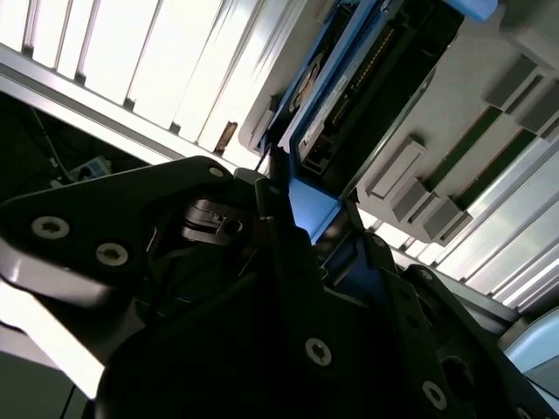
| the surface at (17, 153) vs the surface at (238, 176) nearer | the surface at (238, 176) |
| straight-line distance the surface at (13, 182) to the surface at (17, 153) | 12.4 centimeters |
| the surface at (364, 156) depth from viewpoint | 12.8 centimeters |
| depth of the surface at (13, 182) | 122.0 centimeters |
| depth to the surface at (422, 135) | 27.3 centimeters |
